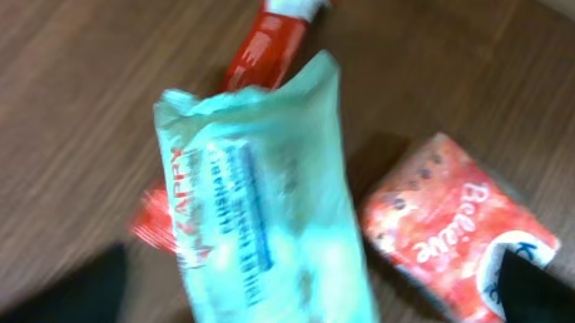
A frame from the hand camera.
To be in line with the small red-silver packet at [444, 220], the fingertips should slide 5 centimetres right.
In the pointing direction, the distance still to close between the jaws and the small red-silver packet at [444, 220] is 5 centimetres.
